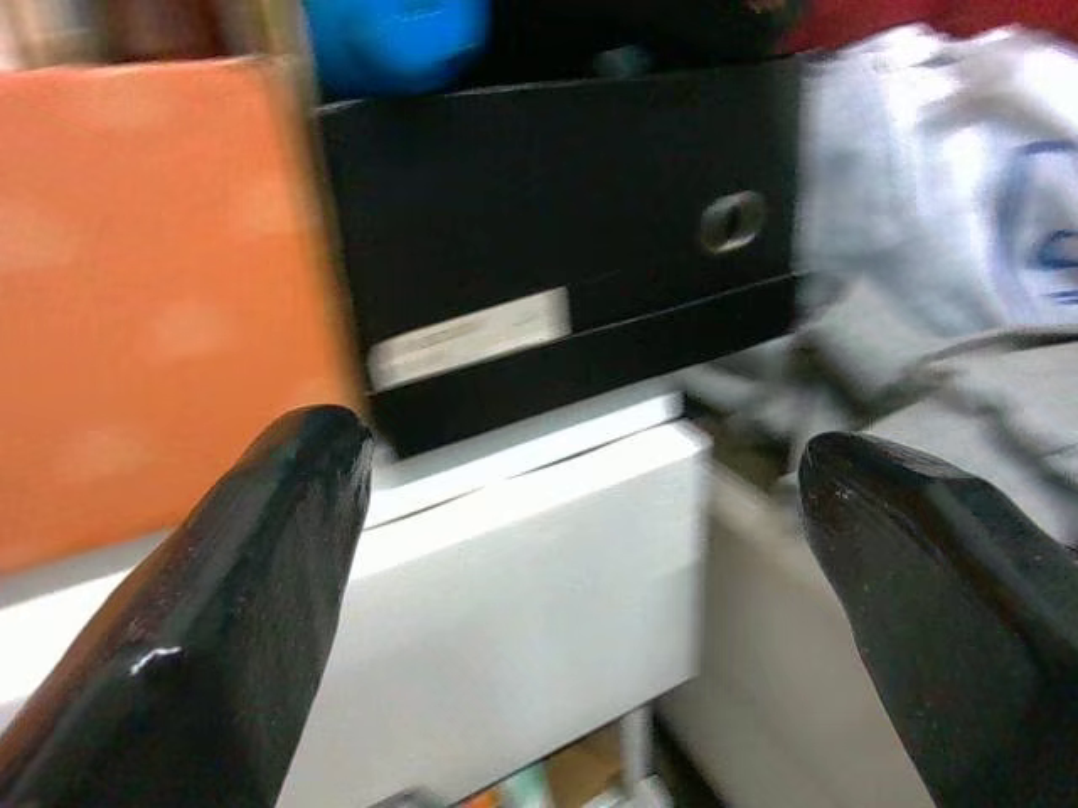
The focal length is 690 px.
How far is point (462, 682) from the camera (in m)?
0.31
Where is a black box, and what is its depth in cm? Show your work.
Position in the image: (619, 211)
Opposite edges: (558, 84), (590, 393)
Size in the image = √((590 - 558)² + (393 - 84)²) = 311 px
Physical size ≈ 11.9 cm
Distance = focal length × physical size / size in the image = 690 × 11.9 / 311 = 26.4 cm
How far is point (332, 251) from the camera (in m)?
0.22
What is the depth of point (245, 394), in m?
0.23
